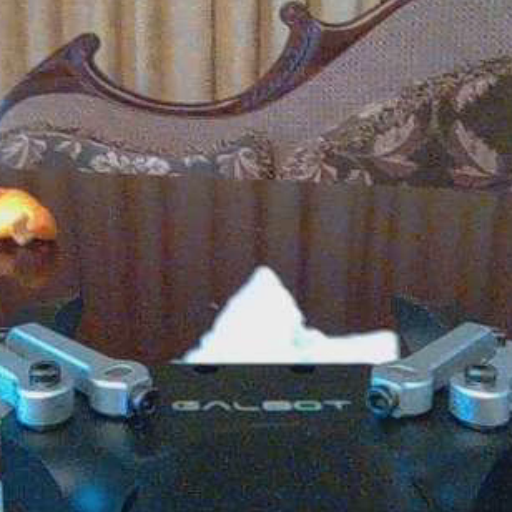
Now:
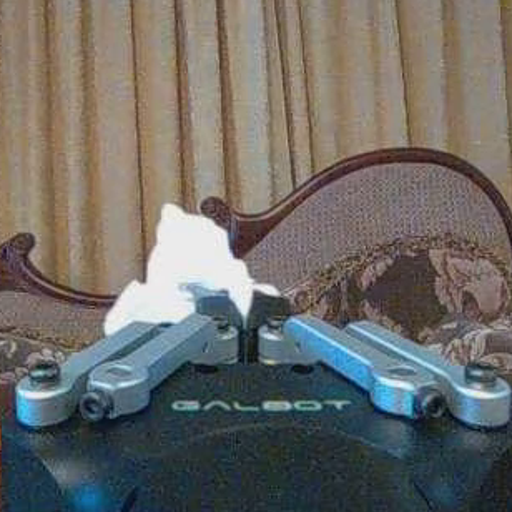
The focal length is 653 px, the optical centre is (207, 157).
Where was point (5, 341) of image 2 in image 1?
[70, 142]
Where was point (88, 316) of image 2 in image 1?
[155, 123]
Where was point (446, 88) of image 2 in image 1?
out of view
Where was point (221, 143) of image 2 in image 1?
out of view
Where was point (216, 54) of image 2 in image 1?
out of view
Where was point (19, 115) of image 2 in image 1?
out of view
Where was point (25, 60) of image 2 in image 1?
out of view
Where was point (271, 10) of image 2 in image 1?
out of view
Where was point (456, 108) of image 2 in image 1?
out of view
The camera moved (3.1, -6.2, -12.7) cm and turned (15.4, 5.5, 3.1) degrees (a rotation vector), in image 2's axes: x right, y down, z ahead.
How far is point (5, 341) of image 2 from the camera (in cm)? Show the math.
Same point in image 1: (70, 142)
Lens distortion: small
Corrected for the turn = (70, 142) rotated by (-15.4, -5.5, -3.1) degrees = (1, 333)
Parallax in y = 333 - 341 = -8 px, too small to triangulate
Depth by eye: about 161.2 cm
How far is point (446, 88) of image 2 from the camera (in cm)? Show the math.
Same point in image 1: out of view, so can't triangulate
Depth by eye: about 230.9 cm
